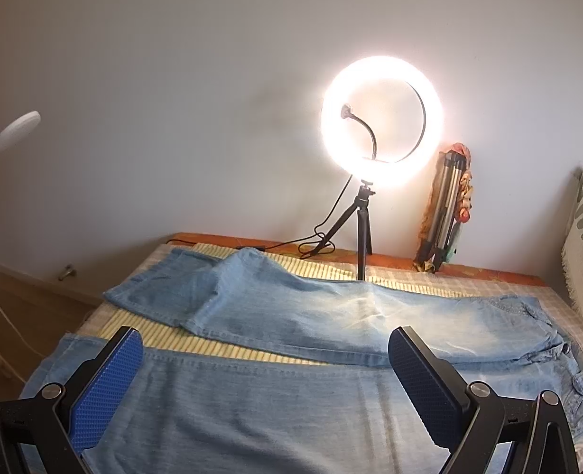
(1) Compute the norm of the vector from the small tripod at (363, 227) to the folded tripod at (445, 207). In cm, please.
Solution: approx 20.6cm
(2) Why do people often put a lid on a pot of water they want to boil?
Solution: A lid traps heat and steam, so the water boils sooner.
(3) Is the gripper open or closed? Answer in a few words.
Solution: It is open.
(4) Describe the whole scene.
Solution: A lit ring light on a black stand glows against a plain, pale wall. In front of it, blue cloth is spread over a yellow striped covering, and a folded tripod with something orange and colorful around it leans against the wall to the right. Two gripper fingers with blue inner pads reach in from the bottom of the view.
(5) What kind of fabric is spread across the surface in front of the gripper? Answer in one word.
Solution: Denim
